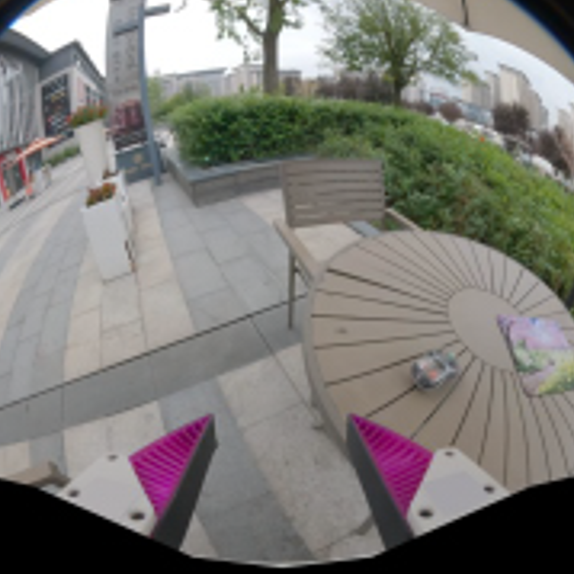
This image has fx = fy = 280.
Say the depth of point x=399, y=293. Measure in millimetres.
Approximately 574 mm.
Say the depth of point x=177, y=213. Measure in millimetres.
Approximately 3015 mm.
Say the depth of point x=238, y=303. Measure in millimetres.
Approximately 1809 mm.
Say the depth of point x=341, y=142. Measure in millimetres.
Approximately 2738 mm.
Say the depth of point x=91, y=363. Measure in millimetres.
Approximately 1359 mm.
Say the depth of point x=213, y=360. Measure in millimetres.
Approximately 1450 mm.
